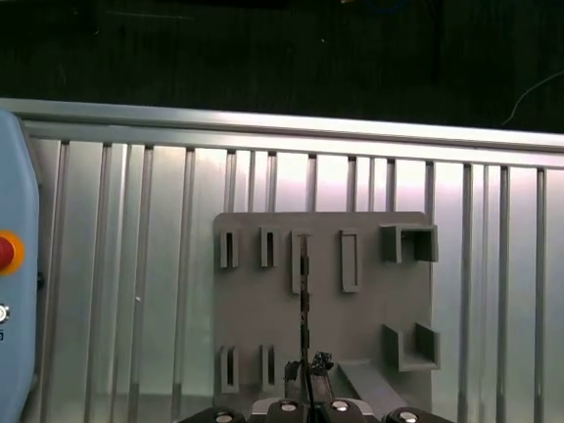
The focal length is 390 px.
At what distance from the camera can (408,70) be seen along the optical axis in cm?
121.6

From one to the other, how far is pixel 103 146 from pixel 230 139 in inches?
4.83

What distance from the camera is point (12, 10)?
112.9cm

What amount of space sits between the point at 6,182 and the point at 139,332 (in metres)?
0.173

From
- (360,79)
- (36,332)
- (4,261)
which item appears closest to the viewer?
(4,261)

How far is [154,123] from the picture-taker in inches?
14.80

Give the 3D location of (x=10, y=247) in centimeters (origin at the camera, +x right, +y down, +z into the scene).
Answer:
(-21.8, 2.9, 30.7)

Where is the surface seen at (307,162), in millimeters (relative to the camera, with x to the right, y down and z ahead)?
(25, -48, 381)

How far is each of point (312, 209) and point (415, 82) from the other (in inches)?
39.58

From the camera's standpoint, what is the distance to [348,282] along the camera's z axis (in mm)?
361

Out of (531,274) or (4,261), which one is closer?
(4,261)

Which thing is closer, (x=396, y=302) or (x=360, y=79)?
(x=396, y=302)

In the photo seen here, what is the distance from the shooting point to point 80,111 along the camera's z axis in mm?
367

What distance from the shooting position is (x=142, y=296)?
1.187 ft

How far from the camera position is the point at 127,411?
35.5 centimetres

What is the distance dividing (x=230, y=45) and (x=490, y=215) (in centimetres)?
100.3

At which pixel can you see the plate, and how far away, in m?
(370,318), 0.368 m

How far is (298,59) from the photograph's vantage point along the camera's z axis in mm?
1190

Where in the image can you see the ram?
(305, 305)
